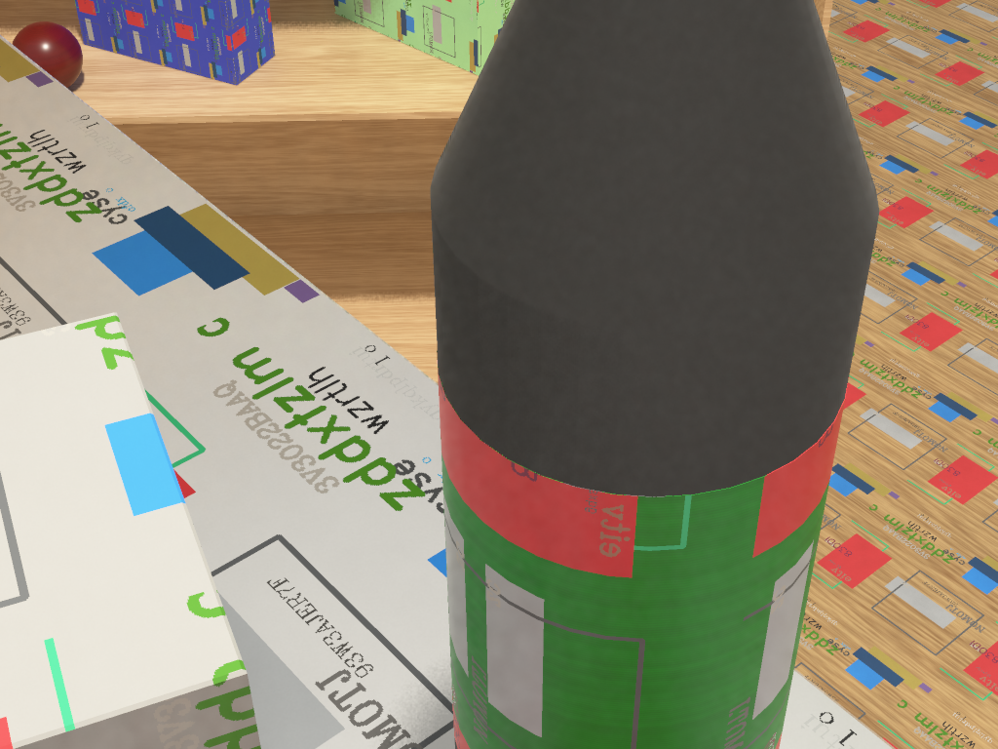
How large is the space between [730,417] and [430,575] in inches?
8.30

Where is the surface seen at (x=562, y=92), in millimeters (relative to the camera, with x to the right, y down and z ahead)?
(9, -42, 222)

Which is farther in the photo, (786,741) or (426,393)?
(426,393)

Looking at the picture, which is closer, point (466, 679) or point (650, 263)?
point (650, 263)

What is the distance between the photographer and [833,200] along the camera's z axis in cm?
23.3

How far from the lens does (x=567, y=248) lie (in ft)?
0.745

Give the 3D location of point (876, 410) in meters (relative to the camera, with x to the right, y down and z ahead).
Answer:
(0.450, 0.042, 1.786)

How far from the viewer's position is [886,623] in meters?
1.536

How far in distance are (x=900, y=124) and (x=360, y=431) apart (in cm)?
195.1

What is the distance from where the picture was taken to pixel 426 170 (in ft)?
5.127

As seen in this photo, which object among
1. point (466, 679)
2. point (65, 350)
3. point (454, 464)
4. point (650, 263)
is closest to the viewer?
point (650, 263)

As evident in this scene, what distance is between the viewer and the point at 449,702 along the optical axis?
1.321ft

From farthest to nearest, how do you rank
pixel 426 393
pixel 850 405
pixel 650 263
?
pixel 850 405, pixel 426 393, pixel 650 263

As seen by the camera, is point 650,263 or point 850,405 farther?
point 850,405

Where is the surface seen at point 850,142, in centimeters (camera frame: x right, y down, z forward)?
(5.6, -3.7, 23.8)

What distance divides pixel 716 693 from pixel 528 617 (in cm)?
4.1

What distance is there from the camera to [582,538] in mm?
260

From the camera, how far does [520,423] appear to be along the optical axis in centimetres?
25.0

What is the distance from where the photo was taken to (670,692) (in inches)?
11.22

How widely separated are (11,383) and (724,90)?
0.229m

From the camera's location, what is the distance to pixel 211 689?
0.308 metres
